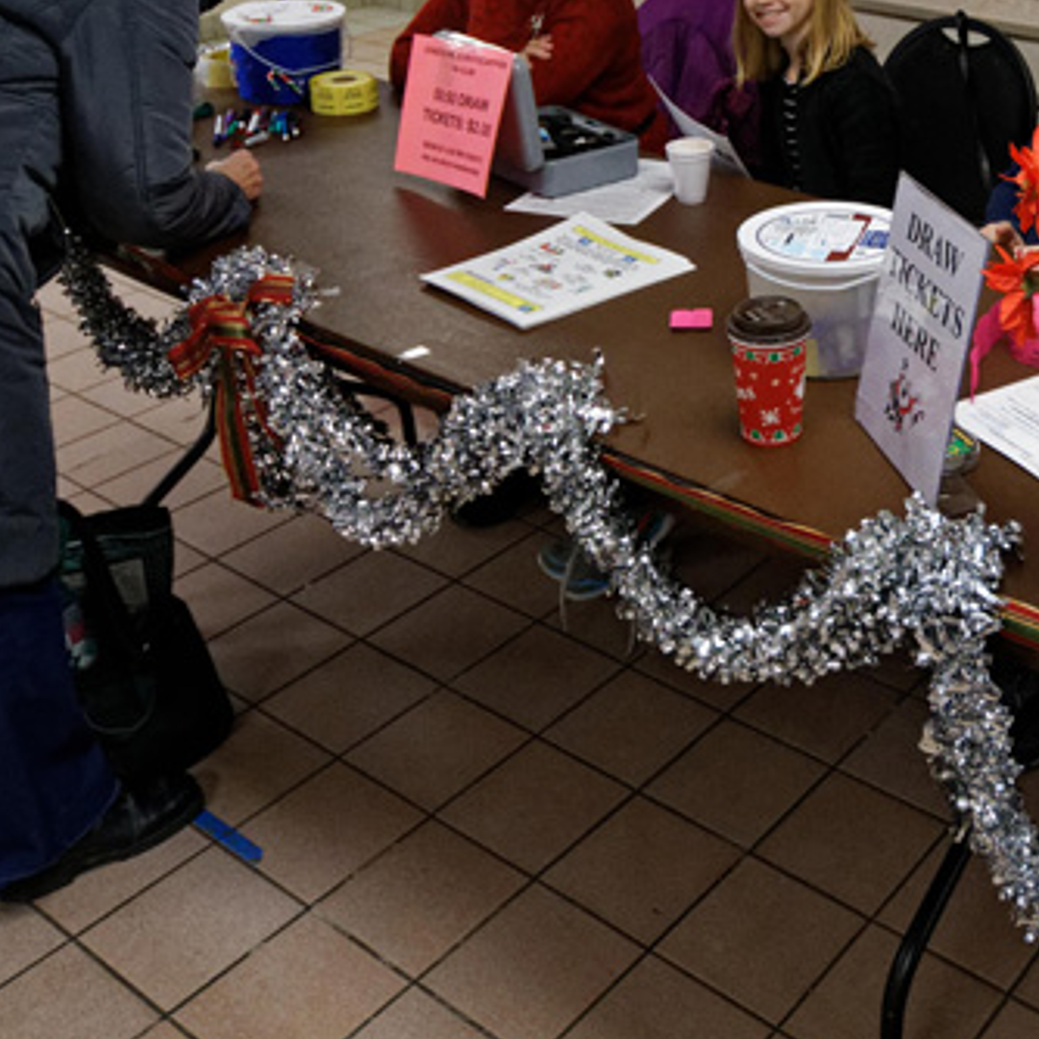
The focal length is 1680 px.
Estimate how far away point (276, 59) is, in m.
3.51
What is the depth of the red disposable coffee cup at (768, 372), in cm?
196.1
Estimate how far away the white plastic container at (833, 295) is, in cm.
216.0
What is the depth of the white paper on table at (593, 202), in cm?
282.3
